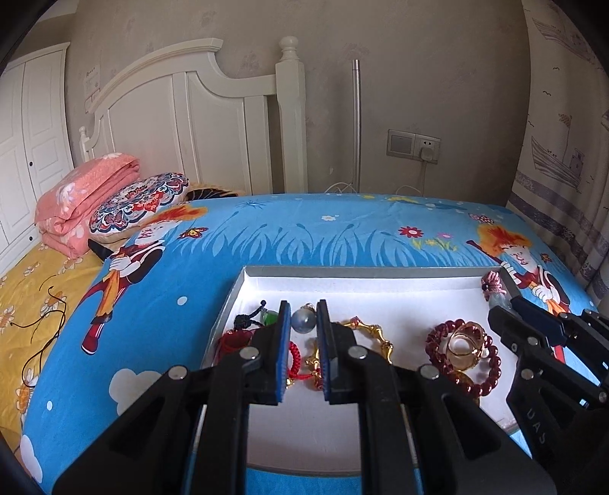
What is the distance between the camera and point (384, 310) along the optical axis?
0.206 meters

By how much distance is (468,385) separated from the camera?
0.119m

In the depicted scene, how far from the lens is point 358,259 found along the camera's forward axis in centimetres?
28.0

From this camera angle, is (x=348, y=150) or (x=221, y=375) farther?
(x=348, y=150)

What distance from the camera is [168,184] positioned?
23.85 inches

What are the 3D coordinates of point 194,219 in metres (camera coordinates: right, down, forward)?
(-0.184, -0.052, 0.366)

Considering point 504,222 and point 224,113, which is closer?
point 504,222

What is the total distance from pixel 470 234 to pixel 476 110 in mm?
537

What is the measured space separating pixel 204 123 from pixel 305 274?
798 millimetres

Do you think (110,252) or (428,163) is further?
(428,163)

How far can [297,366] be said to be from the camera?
15.8 cm

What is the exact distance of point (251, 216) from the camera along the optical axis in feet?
1.212

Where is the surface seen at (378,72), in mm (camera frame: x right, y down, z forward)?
(230, -548, 540)

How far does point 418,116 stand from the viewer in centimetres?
58.5

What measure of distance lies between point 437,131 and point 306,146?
0.445m

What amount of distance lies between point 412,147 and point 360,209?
17.71 inches

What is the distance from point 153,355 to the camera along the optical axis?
0.172 metres
